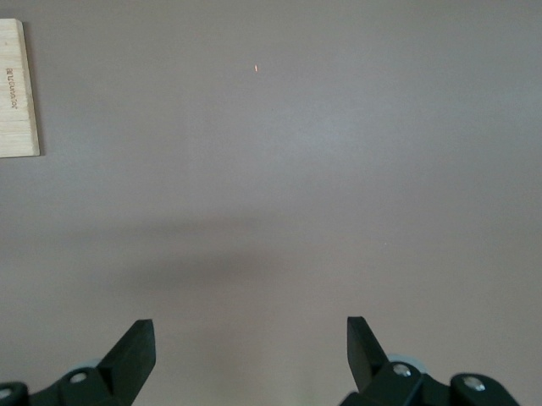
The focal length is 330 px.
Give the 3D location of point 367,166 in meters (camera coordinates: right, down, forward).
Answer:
(0.179, -0.072, 0.617)

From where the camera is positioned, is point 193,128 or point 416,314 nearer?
point 193,128

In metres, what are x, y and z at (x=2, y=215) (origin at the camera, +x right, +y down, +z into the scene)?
(-0.520, 0.021, 0.623)

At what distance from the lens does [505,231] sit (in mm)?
632

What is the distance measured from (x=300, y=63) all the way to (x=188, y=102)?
217 millimetres

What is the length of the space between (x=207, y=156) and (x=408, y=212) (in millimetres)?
397

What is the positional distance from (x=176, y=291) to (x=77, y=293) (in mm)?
197

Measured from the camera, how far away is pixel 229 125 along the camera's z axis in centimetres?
60.7

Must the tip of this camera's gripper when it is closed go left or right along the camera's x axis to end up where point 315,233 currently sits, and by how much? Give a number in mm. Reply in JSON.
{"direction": "right", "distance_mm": 92}

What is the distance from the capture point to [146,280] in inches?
25.21

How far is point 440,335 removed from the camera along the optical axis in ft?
2.152

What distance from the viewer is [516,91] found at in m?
0.602

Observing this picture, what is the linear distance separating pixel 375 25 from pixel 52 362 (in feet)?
2.975

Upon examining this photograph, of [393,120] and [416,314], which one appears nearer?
[393,120]

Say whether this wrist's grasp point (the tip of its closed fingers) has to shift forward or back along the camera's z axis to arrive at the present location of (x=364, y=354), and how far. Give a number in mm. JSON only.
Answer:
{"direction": "back", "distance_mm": 44}

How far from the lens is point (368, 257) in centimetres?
63.7

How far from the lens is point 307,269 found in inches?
25.18

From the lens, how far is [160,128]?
1.993 ft

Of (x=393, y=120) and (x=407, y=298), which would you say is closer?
(x=393, y=120)

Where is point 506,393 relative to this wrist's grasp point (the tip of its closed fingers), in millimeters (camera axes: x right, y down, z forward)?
(75, -8, -74)

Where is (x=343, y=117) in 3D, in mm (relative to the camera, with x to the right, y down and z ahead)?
(130, -160, 606)

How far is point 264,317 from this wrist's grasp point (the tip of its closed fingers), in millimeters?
514

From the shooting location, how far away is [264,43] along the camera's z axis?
23.25 inches

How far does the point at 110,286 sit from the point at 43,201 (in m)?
0.206

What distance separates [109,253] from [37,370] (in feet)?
0.962
